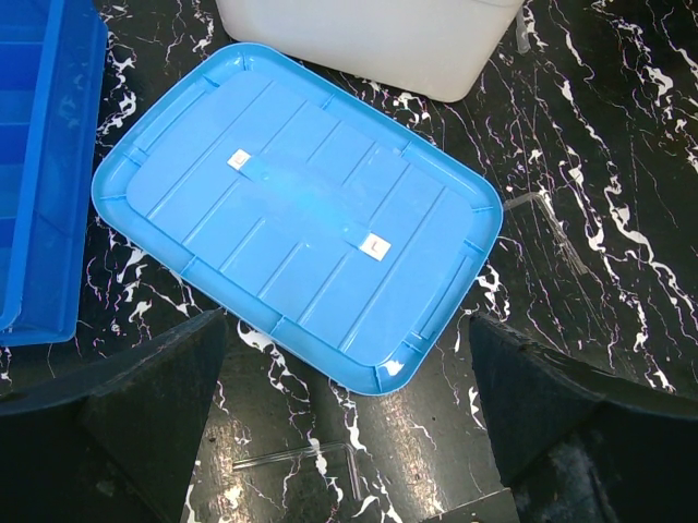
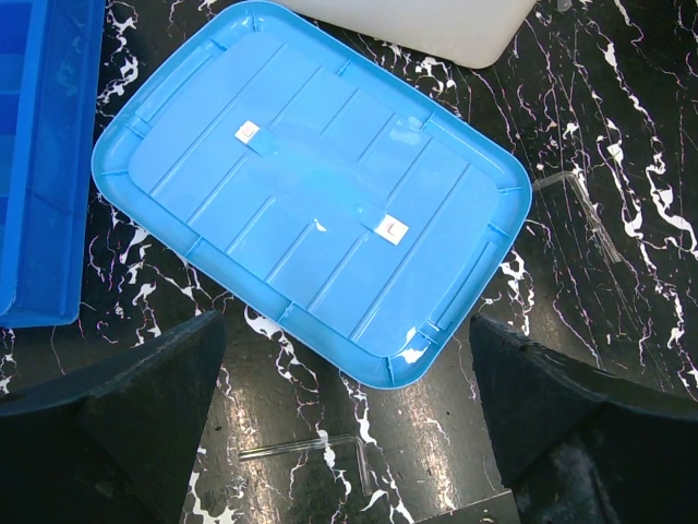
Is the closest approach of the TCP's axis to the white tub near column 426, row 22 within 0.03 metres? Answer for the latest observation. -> No.
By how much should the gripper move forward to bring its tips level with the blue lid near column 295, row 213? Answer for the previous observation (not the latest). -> The blue lid near column 295, row 213 lies ahead of the gripper tips, along the gripper axis, by 0.210 metres.
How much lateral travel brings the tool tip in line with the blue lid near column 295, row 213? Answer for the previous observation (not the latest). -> To line the gripper up with the blue lid near column 295, row 213, it needs to move 0.051 metres left.
